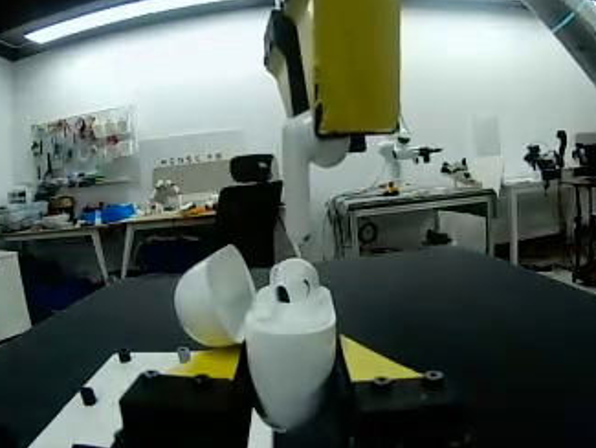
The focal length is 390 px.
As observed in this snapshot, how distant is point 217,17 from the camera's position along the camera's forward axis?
3036mm

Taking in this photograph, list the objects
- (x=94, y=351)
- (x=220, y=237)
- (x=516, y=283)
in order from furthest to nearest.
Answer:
(x=220, y=237) > (x=516, y=283) > (x=94, y=351)

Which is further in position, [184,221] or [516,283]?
[184,221]

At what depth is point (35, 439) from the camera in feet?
0.605

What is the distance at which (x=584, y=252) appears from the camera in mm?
2643

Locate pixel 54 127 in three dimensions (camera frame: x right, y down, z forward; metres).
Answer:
(-2.312, -0.868, 3.054)

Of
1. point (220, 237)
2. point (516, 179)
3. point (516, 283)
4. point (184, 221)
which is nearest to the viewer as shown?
point (516, 283)

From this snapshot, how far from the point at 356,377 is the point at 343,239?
246.7 cm

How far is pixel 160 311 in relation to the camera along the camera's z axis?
497 millimetres

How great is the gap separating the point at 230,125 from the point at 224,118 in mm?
80

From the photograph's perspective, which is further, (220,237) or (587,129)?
(587,129)

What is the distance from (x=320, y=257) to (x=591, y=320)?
109.27 inches

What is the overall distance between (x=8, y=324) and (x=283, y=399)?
116.94 inches

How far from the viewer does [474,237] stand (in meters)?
3.024

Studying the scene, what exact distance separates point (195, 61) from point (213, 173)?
3.306ft

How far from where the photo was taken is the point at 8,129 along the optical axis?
3.030m

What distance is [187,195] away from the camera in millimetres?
3095

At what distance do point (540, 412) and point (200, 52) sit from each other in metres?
3.427

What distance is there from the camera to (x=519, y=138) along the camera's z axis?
10.007ft

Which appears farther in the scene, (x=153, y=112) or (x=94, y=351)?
(x=153, y=112)

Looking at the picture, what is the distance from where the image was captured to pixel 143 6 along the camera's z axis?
258.1cm

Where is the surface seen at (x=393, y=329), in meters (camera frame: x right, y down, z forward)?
(0.097, 0.109, 0.378)

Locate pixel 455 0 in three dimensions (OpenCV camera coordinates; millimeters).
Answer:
(1512, -2091, 3013)
